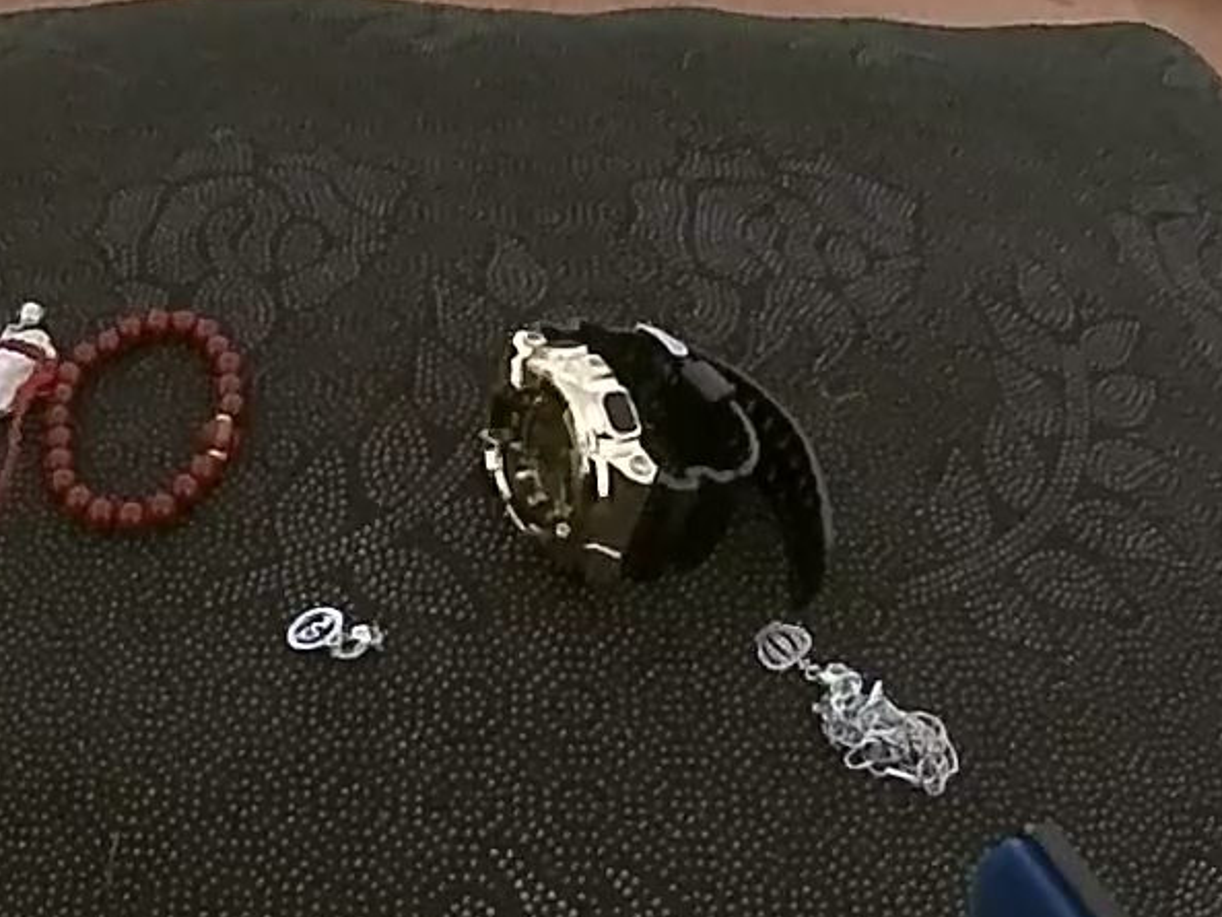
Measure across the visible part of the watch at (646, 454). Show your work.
Actual size ≈ 7.9 cm
Edges: (484, 437), (818, 474)
Size in pixels = √((818 − 484)² + (474 − 437)²) = 336 px
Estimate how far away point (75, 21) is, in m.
0.457
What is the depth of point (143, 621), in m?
0.286
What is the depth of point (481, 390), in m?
0.330
